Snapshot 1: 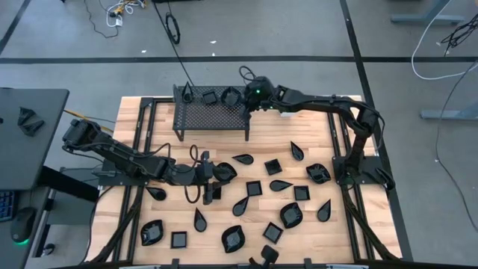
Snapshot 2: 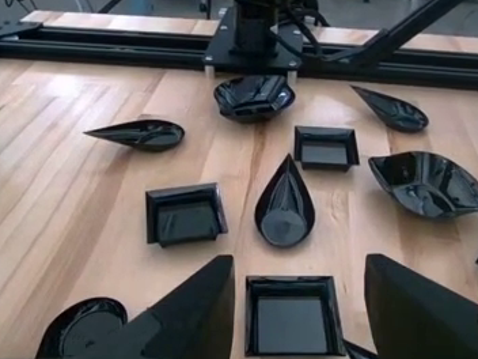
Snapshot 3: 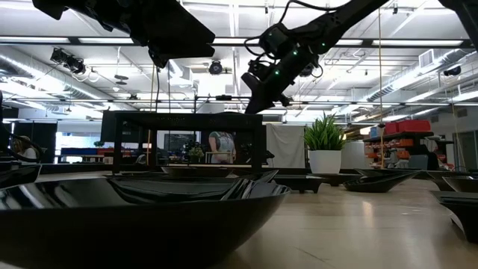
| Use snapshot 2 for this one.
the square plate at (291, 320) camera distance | 28.9 cm |
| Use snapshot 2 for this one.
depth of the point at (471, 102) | 52.8 cm |
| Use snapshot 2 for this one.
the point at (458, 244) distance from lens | 34.8 cm |
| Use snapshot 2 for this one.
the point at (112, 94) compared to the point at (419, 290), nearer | The point at (419, 290) |
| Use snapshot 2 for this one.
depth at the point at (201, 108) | 52.1 cm |
